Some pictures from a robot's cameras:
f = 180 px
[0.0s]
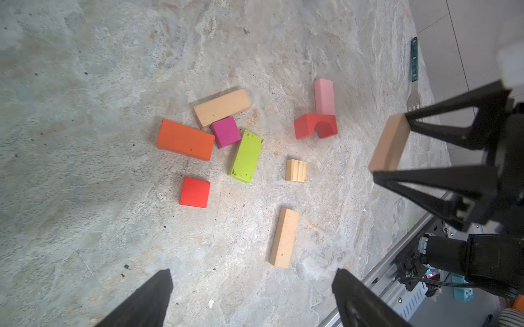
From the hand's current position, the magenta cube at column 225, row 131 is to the left.
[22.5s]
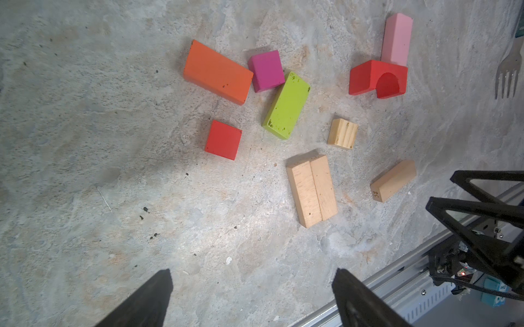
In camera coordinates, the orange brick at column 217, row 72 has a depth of 16.8 centimeters.
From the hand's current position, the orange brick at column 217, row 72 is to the left.
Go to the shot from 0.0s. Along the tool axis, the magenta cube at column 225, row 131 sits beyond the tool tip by 16.9 centimeters.
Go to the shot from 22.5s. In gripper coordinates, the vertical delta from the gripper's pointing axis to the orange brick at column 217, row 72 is 9.1 centimeters up.
